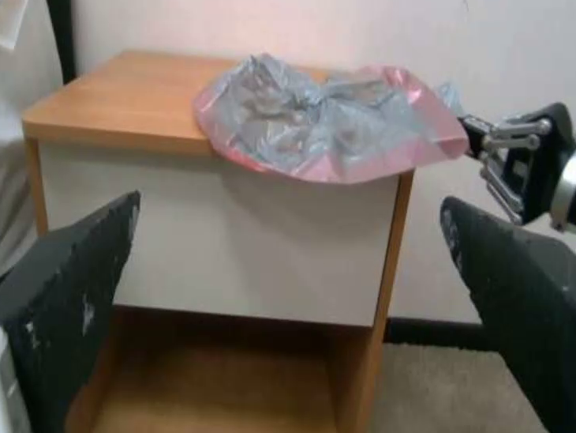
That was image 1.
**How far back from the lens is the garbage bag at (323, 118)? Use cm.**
37.8

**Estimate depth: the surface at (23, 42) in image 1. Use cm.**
45.3

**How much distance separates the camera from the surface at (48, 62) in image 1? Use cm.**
52.5

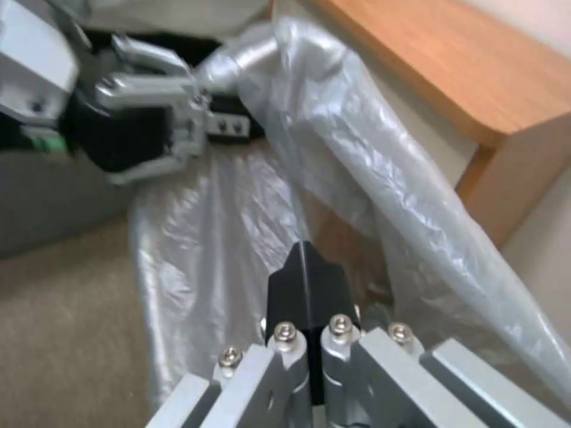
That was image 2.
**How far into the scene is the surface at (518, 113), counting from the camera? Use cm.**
25.7

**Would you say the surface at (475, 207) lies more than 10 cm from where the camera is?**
Yep

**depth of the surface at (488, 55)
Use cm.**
35.6

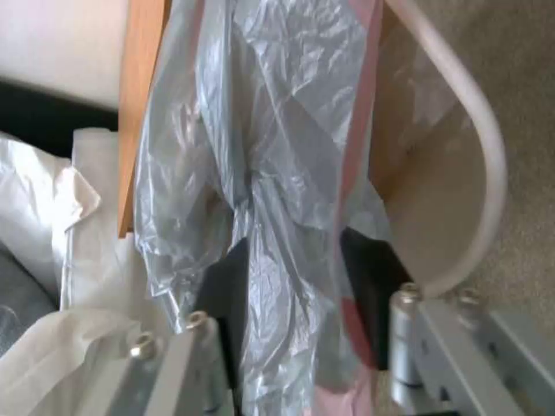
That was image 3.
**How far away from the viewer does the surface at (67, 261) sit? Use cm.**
55.0

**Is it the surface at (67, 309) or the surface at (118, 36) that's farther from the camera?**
surface at (118, 36)

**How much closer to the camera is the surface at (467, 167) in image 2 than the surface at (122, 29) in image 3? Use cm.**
34.4

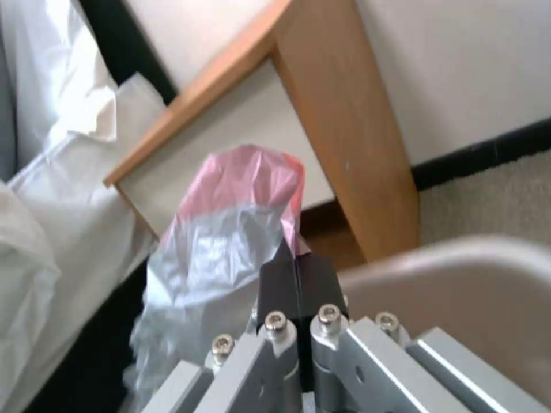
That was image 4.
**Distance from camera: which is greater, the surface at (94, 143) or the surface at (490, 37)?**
surface at (94, 143)

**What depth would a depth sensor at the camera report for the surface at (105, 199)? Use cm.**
53.5

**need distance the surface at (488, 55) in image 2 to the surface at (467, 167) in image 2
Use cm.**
17.7

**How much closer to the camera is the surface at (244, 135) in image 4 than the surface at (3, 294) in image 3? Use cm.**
21.2

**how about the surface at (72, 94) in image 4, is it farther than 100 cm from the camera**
Nope

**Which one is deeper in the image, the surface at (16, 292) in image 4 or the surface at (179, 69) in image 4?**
surface at (179, 69) in image 4

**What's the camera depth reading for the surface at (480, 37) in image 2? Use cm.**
40.3

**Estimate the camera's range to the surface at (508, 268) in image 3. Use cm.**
39.0

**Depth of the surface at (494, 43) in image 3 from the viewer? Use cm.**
42.0

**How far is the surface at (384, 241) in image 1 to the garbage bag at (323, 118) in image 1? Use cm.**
11.7

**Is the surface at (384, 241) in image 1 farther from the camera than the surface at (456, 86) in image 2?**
Yep

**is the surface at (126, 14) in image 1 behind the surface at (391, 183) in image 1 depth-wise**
Yep

